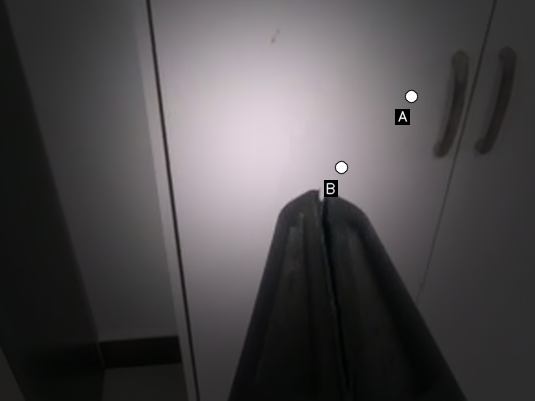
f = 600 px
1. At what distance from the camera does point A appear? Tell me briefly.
Along the camera's viewing axis, point A is 502 millimetres out.
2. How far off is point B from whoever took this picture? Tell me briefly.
The estimated depth of point B from the camera is 535 millimetres.
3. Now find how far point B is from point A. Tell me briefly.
Going straight from point A to point B covers 85 millimetres.
